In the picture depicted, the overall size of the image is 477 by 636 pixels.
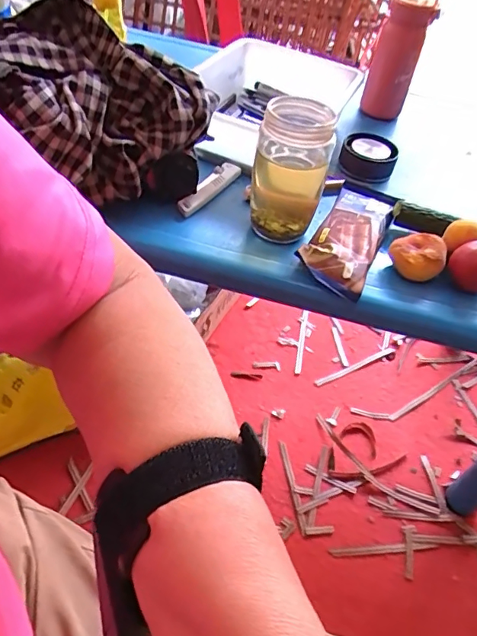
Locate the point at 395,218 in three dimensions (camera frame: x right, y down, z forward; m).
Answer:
(0.183, -0.116, 0.580)

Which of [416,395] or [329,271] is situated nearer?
[329,271]

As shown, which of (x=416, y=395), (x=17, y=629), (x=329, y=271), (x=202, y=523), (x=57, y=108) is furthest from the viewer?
(x=416, y=395)

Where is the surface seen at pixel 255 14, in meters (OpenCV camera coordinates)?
(0.042, -0.748, 1.225)

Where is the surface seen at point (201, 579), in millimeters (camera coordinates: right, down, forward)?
(-13, 93, 177)

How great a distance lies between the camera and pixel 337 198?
0.595 metres

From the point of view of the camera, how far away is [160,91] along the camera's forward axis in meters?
0.488

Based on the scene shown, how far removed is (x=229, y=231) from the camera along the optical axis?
55.1 cm

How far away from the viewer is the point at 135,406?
0.727 feet

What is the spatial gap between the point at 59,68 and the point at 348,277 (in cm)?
34.1

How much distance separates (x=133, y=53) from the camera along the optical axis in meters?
0.483

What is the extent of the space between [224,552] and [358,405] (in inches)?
33.82

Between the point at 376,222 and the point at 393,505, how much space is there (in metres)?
0.546

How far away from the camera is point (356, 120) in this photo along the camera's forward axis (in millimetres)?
734

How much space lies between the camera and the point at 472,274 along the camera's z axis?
51.5 cm

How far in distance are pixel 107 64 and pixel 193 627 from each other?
1.597 ft

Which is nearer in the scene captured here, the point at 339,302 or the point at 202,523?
the point at 202,523

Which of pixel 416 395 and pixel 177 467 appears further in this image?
pixel 416 395

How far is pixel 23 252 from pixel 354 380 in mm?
887

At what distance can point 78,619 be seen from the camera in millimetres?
321

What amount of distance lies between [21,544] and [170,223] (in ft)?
1.104

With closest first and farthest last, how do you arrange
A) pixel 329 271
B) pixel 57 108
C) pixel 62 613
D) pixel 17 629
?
pixel 17 629 < pixel 62 613 < pixel 57 108 < pixel 329 271

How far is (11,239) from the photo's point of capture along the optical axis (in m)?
0.205
